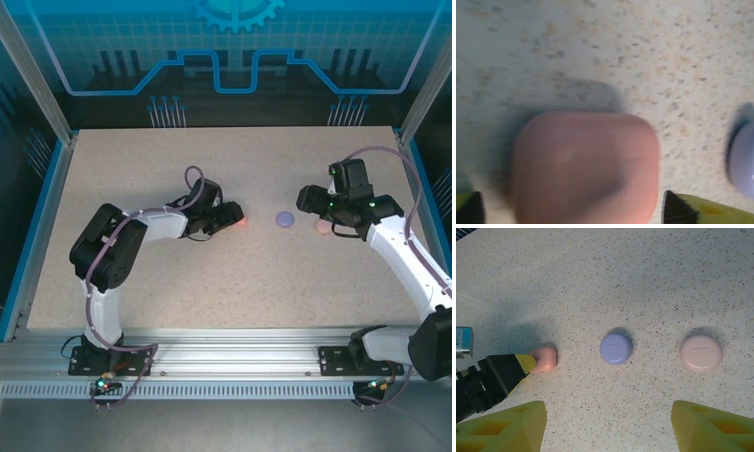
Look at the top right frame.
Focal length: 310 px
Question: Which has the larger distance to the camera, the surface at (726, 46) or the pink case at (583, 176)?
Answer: the surface at (726, 46)

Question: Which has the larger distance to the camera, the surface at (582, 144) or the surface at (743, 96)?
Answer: the surface at (743, 96)

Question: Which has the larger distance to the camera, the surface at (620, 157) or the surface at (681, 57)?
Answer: the surface at (681, 57)

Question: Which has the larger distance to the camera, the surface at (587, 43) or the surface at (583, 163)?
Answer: the surface at (587, 43)

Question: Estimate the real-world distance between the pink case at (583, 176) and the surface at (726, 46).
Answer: 13.4 centimeters

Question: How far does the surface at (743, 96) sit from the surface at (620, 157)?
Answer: 13.6 centimeters

